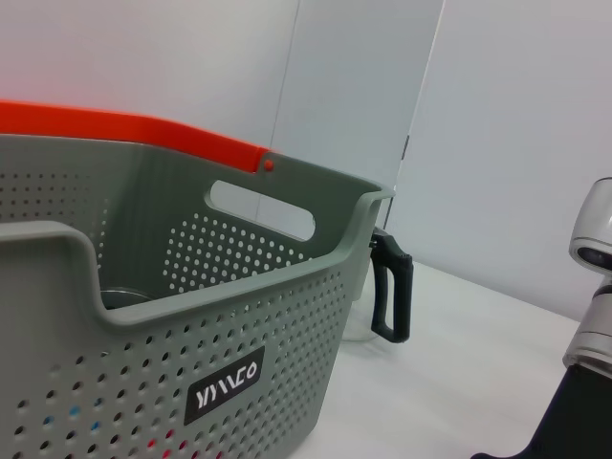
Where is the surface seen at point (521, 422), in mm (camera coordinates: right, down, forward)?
(202, 172, 535)

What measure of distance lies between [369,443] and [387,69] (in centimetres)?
59.7

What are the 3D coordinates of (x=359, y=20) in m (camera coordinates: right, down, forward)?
(0.078, -0.280, 0.770)

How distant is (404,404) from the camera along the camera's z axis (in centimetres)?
51.9

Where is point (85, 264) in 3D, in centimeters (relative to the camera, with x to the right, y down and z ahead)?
(-6.8, 1.0, 18.5)

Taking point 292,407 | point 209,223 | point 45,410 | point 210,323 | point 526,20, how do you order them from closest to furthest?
1. point 45,410
2. point 210,323
3. point 292,407
4. point 209,223
5. point 526,20

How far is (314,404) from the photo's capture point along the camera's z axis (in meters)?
0.412

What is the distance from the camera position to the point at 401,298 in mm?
596

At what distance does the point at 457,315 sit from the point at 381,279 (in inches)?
8.55

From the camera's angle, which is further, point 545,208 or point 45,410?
point 545,208

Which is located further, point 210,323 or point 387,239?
point 387,239

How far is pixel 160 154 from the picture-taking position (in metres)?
0.516

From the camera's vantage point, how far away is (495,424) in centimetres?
52.3

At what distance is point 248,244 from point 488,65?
62.3cm

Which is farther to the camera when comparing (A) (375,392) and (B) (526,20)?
(B) (526,20)

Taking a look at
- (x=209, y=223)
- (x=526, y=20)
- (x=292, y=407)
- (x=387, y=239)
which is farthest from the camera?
(x=526, y=20)

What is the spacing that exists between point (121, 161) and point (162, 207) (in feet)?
0.172

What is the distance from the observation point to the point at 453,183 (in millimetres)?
980

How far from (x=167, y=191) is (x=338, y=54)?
34.9 centimetres

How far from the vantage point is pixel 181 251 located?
522 mm

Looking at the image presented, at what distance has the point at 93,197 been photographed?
0.491 meters

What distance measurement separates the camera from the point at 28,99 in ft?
1.450

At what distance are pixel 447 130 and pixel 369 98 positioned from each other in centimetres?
18.5
